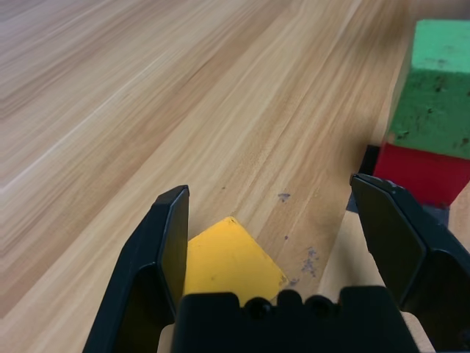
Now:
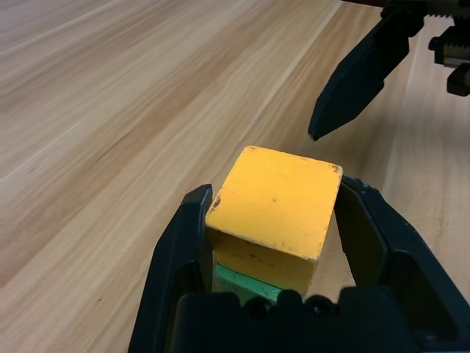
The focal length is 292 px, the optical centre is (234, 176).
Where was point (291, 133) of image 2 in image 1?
[386, 37]
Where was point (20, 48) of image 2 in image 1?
[91, 12]
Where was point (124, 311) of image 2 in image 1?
[252, 195]
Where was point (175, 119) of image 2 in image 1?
[256, 42]
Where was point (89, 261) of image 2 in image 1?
[203, 159]
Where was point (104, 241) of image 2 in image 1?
[213, 142]
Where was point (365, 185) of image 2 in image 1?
on the gripper
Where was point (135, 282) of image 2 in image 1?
[256, 171]
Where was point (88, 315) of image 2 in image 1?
[215, 201]
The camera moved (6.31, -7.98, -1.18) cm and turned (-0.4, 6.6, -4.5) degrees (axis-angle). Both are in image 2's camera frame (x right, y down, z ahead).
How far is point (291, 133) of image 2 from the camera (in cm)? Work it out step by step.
Match in image 1: (386, 37)
Lens distortion: small
Without the rotation = (386, 37) rotated by (0.4, -6.6, 4.5) degrees = (356, 52)
Parallax in y = 52 - 133 = -81 px
Pixels from centre = 52 - 176 = -124 px
Depth = (focal length * move down - pixels from centre * move ahead) / parallax = (292 * (-7.98) - (-124) * (-1.18)) / (-81) = (-2330.16 - 146.32) / (-81) = -2476.48 / (-81) = 30.6 cm
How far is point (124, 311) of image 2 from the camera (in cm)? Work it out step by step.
Match in image 1: (252, 195)
Lens distortion: small
Without the rotation = (252, 195) rotated by (0.4, -6.6, 4.5) degrees = (217, 193)
Parallax in y = 193 - 311 = -118 px
Pixels from centre = 193 - 176 = 17 px
Depth = (focal length * move down - pixels from centre * move ahead) / parallax = (292 * (-7.98) - 17 * (-1.18)) / (-118) = (-2330.16 - (-20.06)) / (-118) = -2310.1 / (-118) = 19.6 cm
